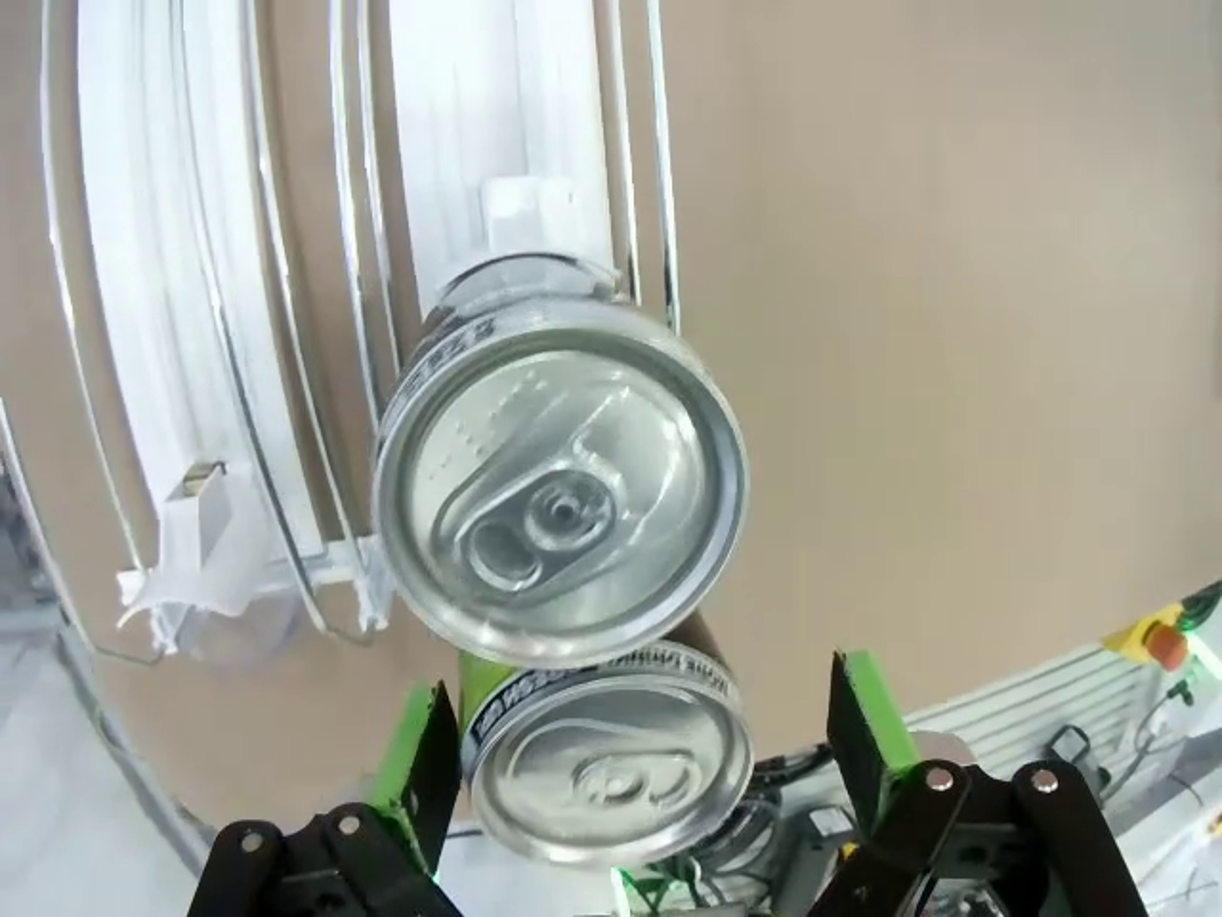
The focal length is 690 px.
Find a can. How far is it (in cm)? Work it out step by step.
Pixel: (562, 457)
Edges: (473, 649), (642, 311)
Size in pixels = sqrt((642 - 473)**2 + (649 - 311)**2) = 378 px
Actual size ~ 5.7 cm
Depth = focal length * actual size / size in pixels = 690 * 5.7 / 378 = 10.4 cm
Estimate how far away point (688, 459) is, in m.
0.101
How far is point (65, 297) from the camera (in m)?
0.196
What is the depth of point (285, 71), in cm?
18.6
